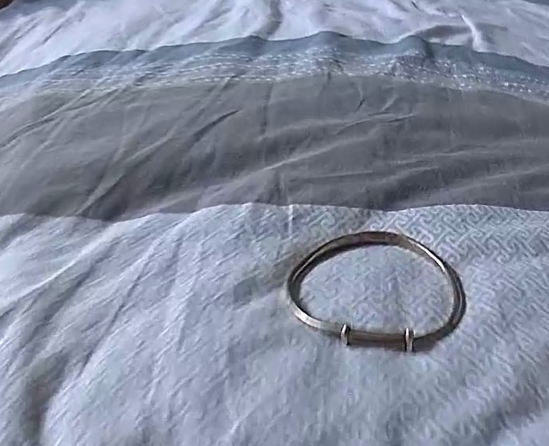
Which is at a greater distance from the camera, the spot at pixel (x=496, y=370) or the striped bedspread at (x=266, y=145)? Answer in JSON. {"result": "striped bedspread at (x=266, y=145)"}
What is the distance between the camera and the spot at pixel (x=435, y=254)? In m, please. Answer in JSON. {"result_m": 0.203}
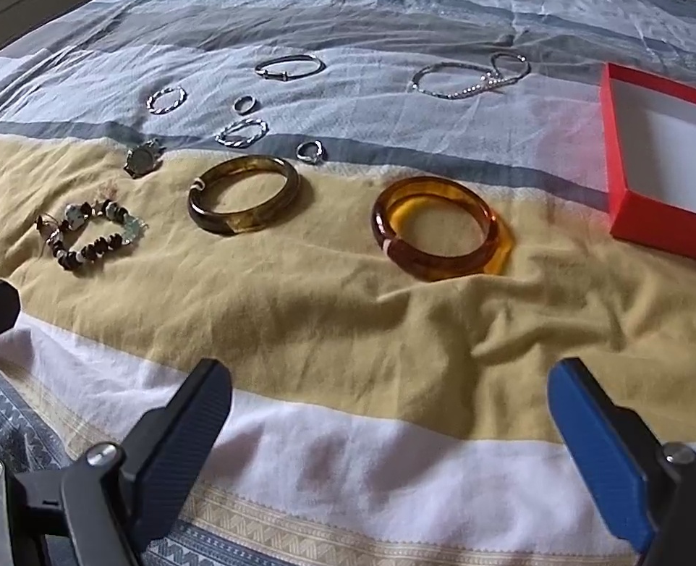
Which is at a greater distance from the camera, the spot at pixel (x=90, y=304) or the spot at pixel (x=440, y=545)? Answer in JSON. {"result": "spot at pixel (x=90, y=304)"}
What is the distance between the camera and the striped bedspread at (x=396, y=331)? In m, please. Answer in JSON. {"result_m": 0.214}
